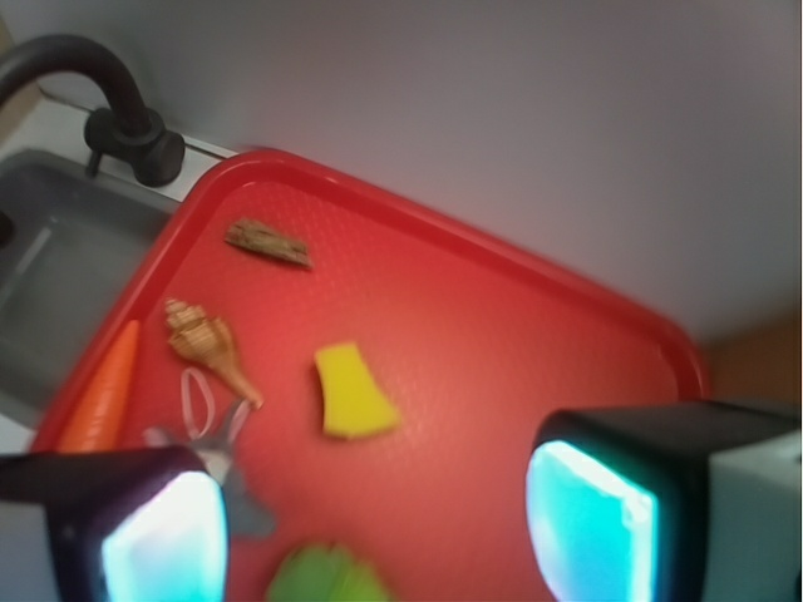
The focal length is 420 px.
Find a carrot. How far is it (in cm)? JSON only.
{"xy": [104, 395], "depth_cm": 23.2}
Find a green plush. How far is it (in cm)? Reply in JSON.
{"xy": [324, 578], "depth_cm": 20.4}
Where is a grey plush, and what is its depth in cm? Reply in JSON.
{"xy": [240, 491], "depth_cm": 22.0}
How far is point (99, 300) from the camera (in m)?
0.28
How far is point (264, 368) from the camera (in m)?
0.26
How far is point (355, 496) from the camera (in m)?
0.25
